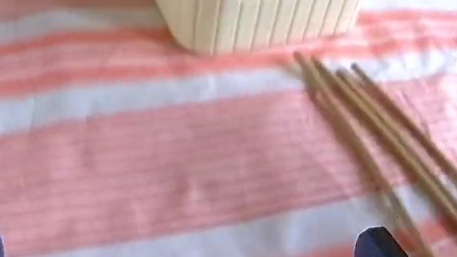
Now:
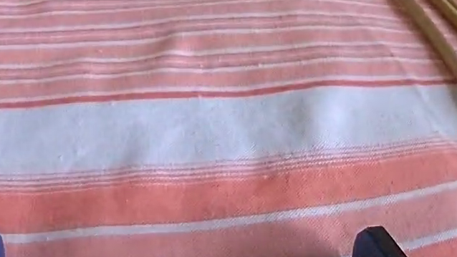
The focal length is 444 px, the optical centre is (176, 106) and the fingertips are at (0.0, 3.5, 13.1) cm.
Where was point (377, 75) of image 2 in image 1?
[322, 195]
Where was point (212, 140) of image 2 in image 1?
[220, 254]
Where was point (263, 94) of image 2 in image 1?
[248, 220]
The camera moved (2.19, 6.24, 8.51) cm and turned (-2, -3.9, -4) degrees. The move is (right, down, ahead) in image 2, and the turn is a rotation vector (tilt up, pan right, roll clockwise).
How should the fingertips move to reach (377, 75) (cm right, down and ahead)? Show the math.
Match in image 1: (322, 195)
Lens distortion: too large to triangulate
Depth by eye: about 15.9 cm
Right of the camera: about 7.8 cm
Down from the camera: about -1.2 cm
Offset = (right, down, depth) - fingertips = (7.8, -1.2, 15.9) - (0.0, 3.5, 13.1) = (7.8, -4.7, 2.8) cm
Between the fingers? no
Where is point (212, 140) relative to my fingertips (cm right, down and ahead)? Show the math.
Match in image 1: (220, 254)
Lens distortion: too large to triangulate
Depth by eye: about 13.9 cm
Right of the camera = (x - centre x) * depth / focal length = (212 - 176) * 13.9 / 444 = 1.1 cm
Down from the camera = (y - centre y) * depth / focal length = (140 - 106) * 13.9 / 444 = 1.1 cm
Offset = (right, down, depth) - fingertips = (1.1, 1.1, 13.9) - (0.0, 3.5, 13.1) = (1.1, -2.4, 0.8) cm
Between the fingers? no
